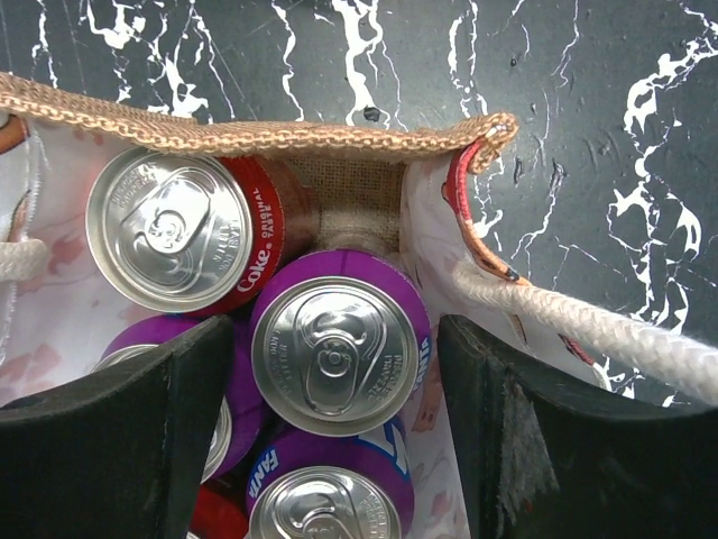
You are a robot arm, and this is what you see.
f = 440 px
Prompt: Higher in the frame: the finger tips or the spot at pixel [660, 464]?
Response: the finger tips

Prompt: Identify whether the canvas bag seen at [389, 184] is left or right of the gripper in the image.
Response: right

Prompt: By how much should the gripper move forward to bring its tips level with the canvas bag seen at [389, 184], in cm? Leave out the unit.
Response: 11

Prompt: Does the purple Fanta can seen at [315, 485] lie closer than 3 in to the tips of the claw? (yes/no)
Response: yes

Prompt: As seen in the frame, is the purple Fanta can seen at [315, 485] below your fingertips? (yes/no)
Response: yes

